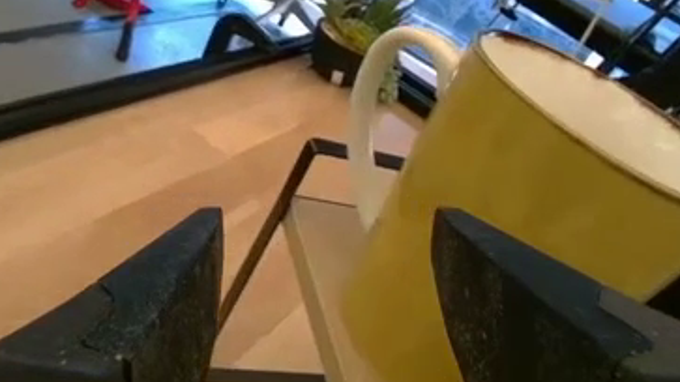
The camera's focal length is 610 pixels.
> If the robot collected items in top-down order as shown in the photo, which of the mug at (x=546, y=152) or the handle at (x=403, y=36) would be collected earlier?
the handle
> Looking from the camera, on which side of the mug at (x=546, y=152) would you find the handle at (x=403, y=36), right or left?
left
> To wedge a folded napkin into the gap between the mug at (x=546, y=152) and the handle at (x=403, y=36), which side of the handle at (x=403, y=36) should it go against, from the camera's view: left or right?
right
